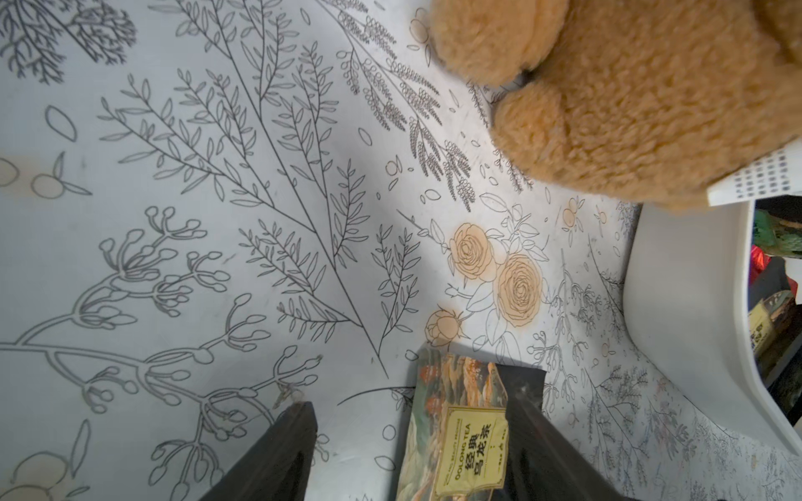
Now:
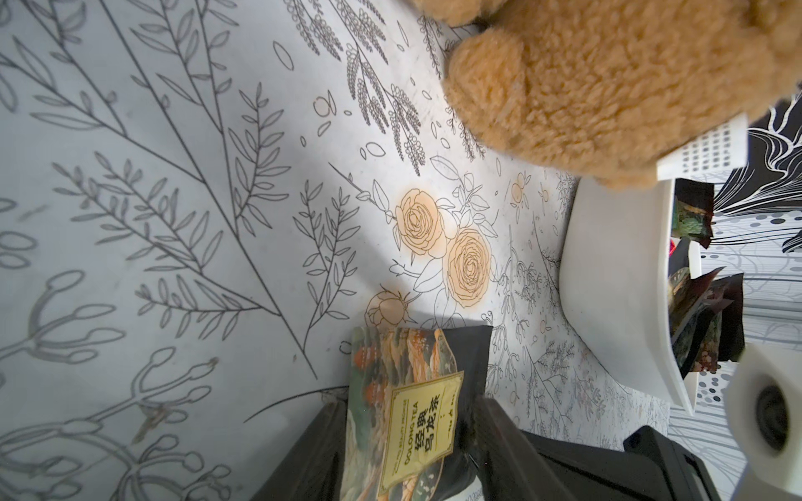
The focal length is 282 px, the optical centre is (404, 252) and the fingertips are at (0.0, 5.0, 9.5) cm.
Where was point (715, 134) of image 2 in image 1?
[769, 160]
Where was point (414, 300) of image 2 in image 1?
[467, 319]
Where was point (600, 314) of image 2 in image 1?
[669, 339]
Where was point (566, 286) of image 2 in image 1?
[630, 308]
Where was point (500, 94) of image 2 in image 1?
[541, 138]
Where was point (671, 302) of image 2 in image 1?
[768, 329]
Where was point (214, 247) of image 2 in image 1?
[321, 276]
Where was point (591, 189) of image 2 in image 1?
[653, 210]
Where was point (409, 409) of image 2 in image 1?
[461, 428]
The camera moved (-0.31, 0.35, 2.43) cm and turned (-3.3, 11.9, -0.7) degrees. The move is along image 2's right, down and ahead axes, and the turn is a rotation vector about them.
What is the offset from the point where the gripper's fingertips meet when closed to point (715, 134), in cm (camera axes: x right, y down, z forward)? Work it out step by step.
Match in image 1: (769, 160)
Lens distortion: small
Without the rotation = (769, 160) rotated by (3.3, -11.9, 0.7) degrees = (649, 165)
Shift in x = 649 - 715 = -66 px
Pixels from centre = 649 - 404 = 245 px
Depth = (focal length * move right - pixels from centre * move ahead) / shift = (282 * (-0.31) - 245 * 2.43) / (-66) = (-87.42 - 595.35) / (-66) = -682.77 / (-66) = 10.3 cm
Right of the camera: about 11.4 cm
Down from the camera: about -4.1 cm
Offset = (right, down, depth) - fingertips = (11.4, -4.1, 10.3) - (0.0, 5.0, 9.5) = (11.4, -9.1, 0.8) cm
If I closed now, would that point be between the fingertips? no
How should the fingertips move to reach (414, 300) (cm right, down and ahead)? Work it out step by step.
Match in image 1: (467, 319)
Lens distortion: small
Without the rotation = (467, 319) rotated by (3.3, -11.9, 0.7) degrees = (406, 301)
Shift in x = 406 - 414 = -8 px, too small to triangulate
Depth: about 12.3 cm
Right of the camera = (x - centre x) * depth / focal length = (414 - 404) * 12.3 / 282 = 0.4 cm
Down from the camera = (y - centre y) * depth / focal length = (300 - 252) * 12.3 / 282 = 2.1 cm
Offset = (right, down, depth) - fingertips = (0.4, 2.1, 12.3) - (0.0, 5.0, 9.5) = (0.4, -2.9, 2.8) cm
If I closed now, would that point be between the fingertips? no
